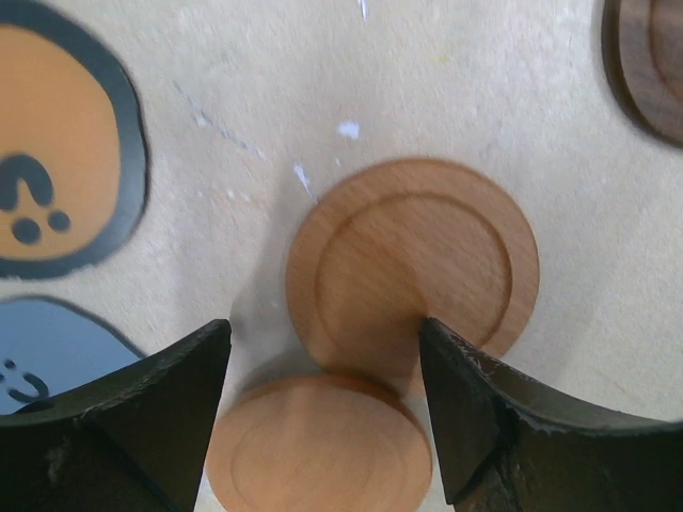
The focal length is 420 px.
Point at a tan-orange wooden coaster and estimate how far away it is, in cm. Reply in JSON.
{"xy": [411, 240], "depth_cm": 14.3}
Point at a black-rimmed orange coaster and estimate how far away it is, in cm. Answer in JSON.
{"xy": [72, 141], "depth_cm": 13.5}
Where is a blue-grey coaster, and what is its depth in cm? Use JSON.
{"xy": [58, 349], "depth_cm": 15.4}
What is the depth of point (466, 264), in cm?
14.6
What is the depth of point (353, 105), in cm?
13.5
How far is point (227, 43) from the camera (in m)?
0.13
